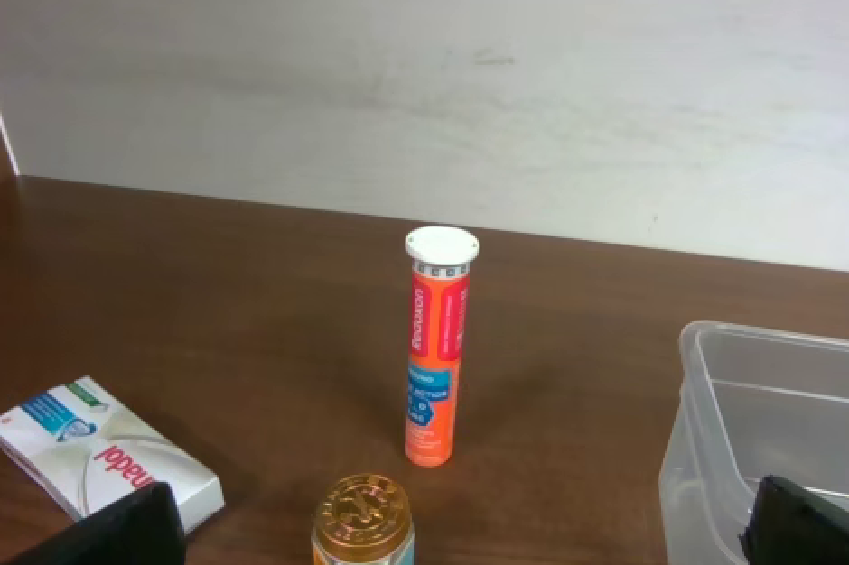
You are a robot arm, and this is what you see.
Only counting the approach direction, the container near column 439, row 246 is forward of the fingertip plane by 0.190 m.
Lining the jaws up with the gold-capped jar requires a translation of 0.043 m to the left and 0.112 m down.
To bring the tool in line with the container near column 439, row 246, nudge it left.
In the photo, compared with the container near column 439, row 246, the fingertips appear lower.
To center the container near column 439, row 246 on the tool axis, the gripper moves 0.015 m to the left and 0.025 m down.
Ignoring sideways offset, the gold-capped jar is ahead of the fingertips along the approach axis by 0.104 m.
